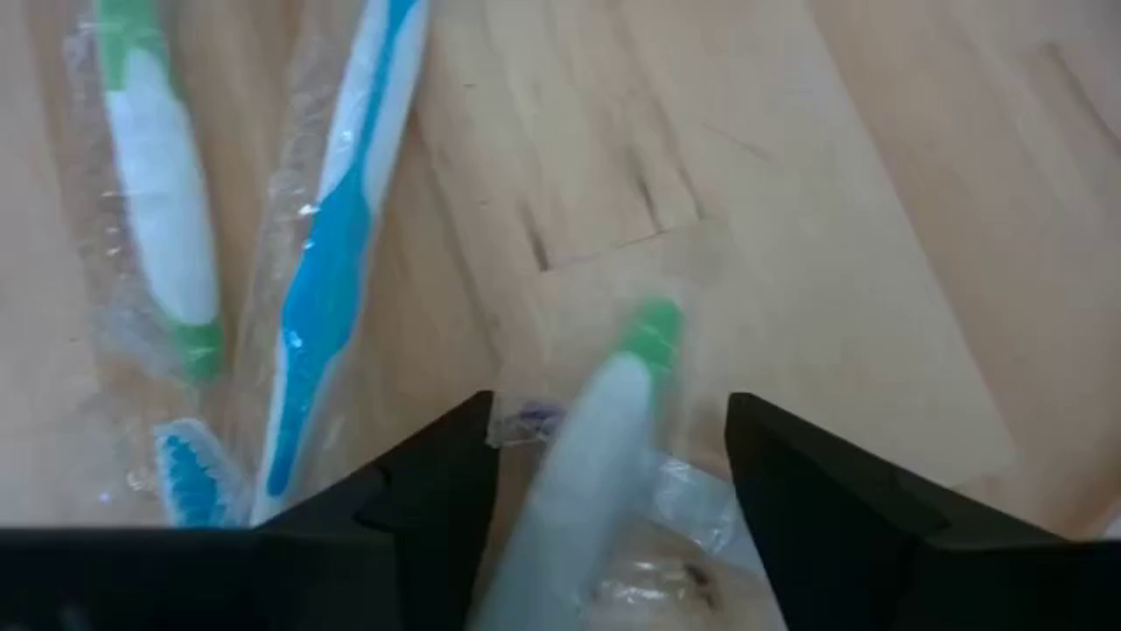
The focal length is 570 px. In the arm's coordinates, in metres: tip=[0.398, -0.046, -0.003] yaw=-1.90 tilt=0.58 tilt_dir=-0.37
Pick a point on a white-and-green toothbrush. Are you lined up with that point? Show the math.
White-and-green toothbrush: pixel (587, 437)
Where the gripper would land: (616, 415)
Gap right in the image ≈ -0.006 m
Gap up in the image ≈ -0.004 m
Image right, in the arm's axes = (cos(yaw), sin(yaw)) = (cos(-1.90), sin(-1.90)) = (-0.323, -0.946)
Image up, in the arm's axes = (-sin(yaw), cos(yaw)) = (0.946, -0.323)
Move = gap right * image right + gap up * image up = -0.006 * (-0.323, -0.946) + (-0.004) * (0.946, -0.323) = (-0.002, 0.007) m
New position = tip + move = (0.398, -0.046) + (-0.002, 0.007) = (0.396, -0.039) m
Length of the move = sqrt((-0.002)^2 + 0.007^2) = 0.007 m
Lined up (within 0.02 m)? 0.007 < 0.02, so yes
